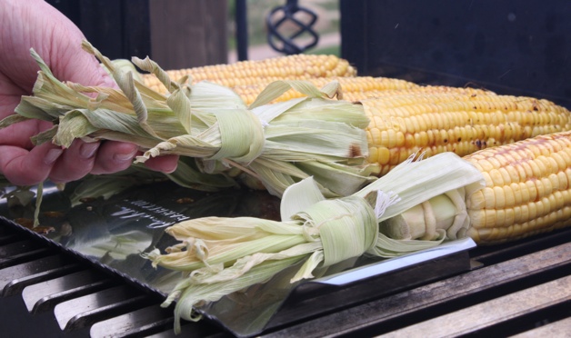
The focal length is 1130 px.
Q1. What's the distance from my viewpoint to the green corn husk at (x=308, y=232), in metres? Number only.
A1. 0.502

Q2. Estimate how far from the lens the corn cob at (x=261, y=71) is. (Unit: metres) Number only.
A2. 0.822

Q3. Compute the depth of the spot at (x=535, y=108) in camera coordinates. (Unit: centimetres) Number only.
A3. 68.4

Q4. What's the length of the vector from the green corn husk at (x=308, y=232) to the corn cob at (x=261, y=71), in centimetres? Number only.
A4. 33.6

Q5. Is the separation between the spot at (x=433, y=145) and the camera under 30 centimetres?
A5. No

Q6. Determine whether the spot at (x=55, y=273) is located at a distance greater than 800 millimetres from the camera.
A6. No

